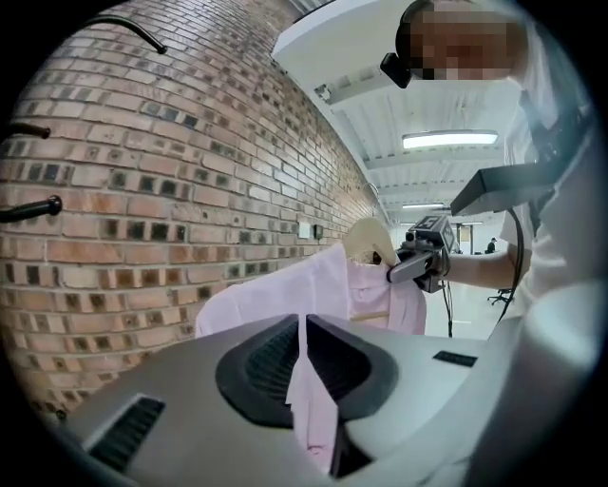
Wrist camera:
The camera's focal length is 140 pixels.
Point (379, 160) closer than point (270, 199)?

no

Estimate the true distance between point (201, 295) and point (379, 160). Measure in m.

3.38 metres

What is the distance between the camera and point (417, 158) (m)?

2.10 metres

